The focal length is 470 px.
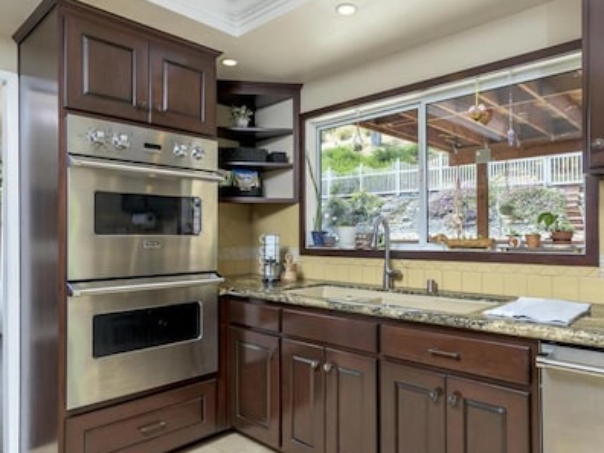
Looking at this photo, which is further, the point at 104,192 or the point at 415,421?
the point at 104,192

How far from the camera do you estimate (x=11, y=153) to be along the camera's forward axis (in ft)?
8.49

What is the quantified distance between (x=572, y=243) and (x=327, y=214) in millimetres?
1622

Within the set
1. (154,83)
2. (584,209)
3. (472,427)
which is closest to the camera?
(472,427)

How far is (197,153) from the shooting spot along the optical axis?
2.65 m

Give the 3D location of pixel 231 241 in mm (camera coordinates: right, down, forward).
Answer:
(-521, 113, 3561)

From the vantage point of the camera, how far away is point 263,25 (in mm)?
2388

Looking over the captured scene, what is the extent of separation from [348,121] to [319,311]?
1.44 m

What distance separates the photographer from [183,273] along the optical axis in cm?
260

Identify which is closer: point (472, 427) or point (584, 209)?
point (472, 427)

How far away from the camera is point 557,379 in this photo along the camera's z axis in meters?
1.46

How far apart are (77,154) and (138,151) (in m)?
0.29

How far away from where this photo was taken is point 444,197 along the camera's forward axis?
259 centimetres

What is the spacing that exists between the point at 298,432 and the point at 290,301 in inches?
25.8

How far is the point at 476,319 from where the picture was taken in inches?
65.0

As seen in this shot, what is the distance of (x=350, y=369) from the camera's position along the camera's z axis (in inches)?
82.6

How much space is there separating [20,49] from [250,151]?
1.41 meters

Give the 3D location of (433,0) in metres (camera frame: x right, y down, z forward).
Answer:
(0.61, -1.04, 2.07)

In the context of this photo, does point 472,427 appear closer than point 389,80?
Yes

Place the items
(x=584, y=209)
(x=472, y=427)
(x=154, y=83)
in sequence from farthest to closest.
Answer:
(x=154, y=83) → (x=584, y=209) → (x=472, y=427)

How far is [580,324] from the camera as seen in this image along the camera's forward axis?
1491mm

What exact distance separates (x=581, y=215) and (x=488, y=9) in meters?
1.07

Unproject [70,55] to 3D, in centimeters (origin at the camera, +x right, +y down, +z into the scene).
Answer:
(-104, -78, 220)
